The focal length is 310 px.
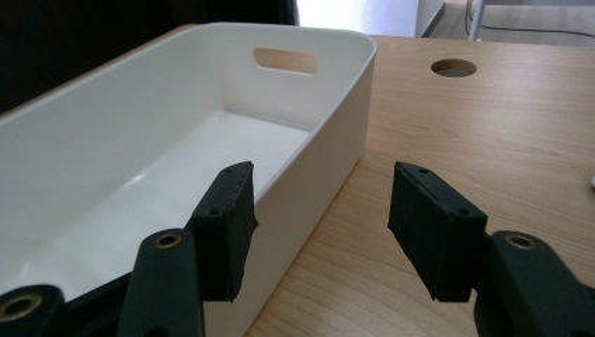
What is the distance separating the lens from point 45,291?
0.184 ft

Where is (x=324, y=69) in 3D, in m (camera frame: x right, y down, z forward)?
(0.024, -0.085, 0.262)

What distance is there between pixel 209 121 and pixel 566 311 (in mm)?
328

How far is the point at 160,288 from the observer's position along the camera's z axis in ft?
0.180

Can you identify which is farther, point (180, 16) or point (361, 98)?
point (180, 16)

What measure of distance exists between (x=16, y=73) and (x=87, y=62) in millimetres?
150

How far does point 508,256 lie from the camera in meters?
0.063

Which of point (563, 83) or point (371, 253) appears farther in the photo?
point (563, 83)

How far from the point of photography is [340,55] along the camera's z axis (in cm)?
24.6

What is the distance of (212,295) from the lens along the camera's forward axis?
0.248 feet

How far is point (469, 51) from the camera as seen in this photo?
38.6 cm

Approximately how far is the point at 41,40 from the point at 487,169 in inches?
37.50

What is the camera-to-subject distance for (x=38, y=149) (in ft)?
0.713

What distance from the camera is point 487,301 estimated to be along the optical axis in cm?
6.9

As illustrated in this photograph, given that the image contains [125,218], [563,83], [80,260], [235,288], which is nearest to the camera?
[235,288]

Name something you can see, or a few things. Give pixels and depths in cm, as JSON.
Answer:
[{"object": "white bin", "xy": [212, 127], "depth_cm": 33.3}]

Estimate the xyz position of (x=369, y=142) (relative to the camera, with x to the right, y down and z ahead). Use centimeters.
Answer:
(6.7, -2.4, 28.2)

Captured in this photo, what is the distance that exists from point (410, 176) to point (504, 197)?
17.2 cm
